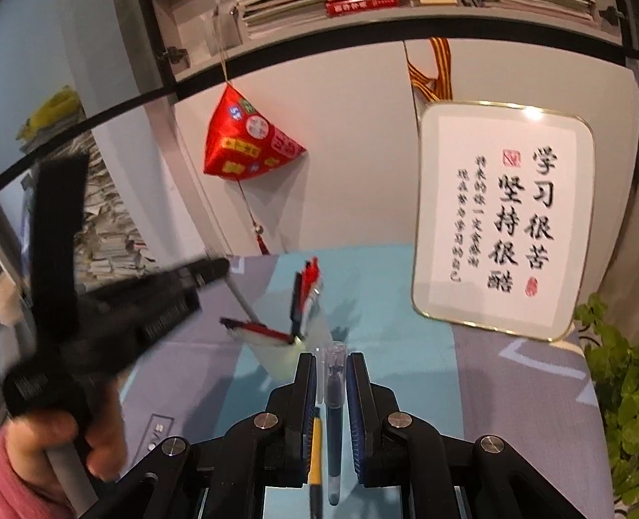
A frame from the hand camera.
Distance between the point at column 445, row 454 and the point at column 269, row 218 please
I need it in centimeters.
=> Looks like 70.9 cm.
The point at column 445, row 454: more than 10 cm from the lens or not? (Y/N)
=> N
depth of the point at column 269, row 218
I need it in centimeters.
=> Maybe 73.3 cm.
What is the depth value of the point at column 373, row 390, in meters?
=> Approximately 0.091 m.
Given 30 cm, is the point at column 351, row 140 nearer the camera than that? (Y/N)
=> N
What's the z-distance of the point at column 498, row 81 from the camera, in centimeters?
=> Close to 41.4 cm.
